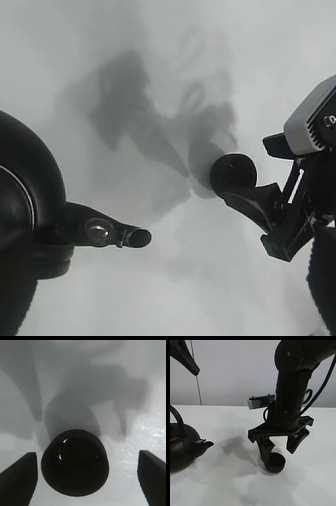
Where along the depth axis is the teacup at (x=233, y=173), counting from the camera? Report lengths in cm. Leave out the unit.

42.9

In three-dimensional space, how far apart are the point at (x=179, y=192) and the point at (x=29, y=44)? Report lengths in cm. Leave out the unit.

17.8

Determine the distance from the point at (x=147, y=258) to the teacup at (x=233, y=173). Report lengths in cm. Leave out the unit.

11.1

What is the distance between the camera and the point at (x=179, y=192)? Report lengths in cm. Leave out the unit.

42.4

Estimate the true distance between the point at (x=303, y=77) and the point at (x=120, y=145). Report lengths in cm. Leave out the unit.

24.2

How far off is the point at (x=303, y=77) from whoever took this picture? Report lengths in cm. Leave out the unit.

51.5

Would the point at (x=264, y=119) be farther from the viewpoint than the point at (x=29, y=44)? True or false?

True.

